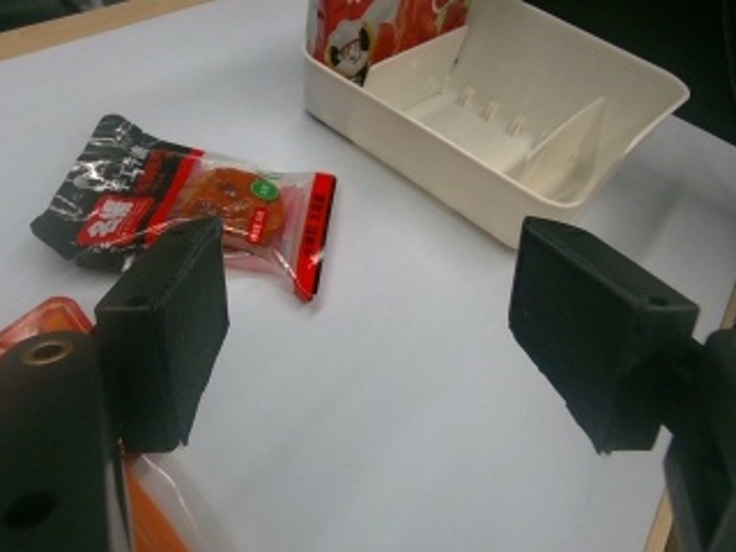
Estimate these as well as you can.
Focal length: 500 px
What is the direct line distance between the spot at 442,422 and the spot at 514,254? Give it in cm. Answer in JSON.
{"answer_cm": 13.6}
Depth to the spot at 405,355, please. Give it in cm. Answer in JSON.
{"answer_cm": 26.6}
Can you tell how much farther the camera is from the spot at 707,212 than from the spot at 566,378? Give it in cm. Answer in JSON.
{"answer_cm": 32.3}
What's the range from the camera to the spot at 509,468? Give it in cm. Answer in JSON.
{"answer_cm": 23.8}
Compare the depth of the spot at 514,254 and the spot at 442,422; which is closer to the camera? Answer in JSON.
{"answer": "spot at 442,422"}
